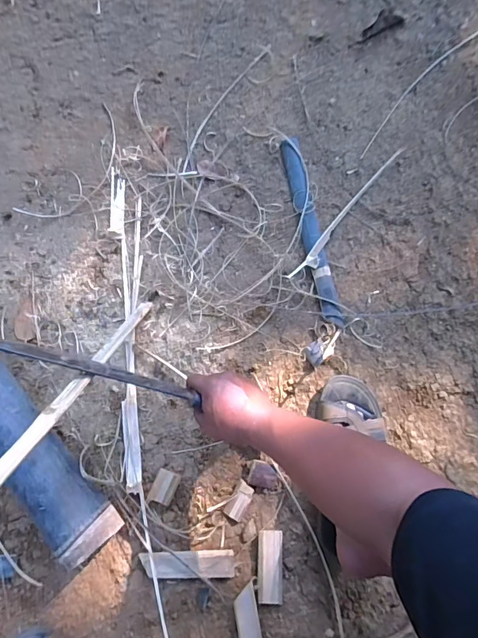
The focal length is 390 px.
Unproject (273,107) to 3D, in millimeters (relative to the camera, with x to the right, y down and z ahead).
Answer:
(70, -436, 811)

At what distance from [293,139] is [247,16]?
13.02 inches

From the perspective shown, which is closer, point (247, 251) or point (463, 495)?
point (463, 495)

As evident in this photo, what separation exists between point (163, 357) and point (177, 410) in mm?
95

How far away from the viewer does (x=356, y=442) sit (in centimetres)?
37.6

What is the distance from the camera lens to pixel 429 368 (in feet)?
2.23

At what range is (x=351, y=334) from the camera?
692 millimetres

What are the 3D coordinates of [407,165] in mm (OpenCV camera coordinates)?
(333, -304, 775)

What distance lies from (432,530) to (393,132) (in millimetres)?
768

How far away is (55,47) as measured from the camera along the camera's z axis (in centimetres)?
84.5

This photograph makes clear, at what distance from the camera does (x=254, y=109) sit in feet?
2.66

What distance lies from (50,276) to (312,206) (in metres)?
0.50

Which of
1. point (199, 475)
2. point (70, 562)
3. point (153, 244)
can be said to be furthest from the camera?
point (153, 244)

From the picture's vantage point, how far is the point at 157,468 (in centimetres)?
65.4

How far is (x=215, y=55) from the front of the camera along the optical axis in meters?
0.84

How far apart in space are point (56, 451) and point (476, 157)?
0.94m

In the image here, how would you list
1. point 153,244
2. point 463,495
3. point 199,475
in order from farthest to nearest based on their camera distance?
1. point 153,244
2. point 199,475
3. point 463,495

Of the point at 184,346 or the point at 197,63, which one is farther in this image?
the point at 197,63

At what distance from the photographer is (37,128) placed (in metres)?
0.80

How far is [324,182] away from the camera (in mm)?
774

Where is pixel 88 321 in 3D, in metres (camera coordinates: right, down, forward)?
(-0.270, 0.005, 0.706)

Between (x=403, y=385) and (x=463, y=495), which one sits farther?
(x=403, y=385)

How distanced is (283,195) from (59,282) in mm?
451
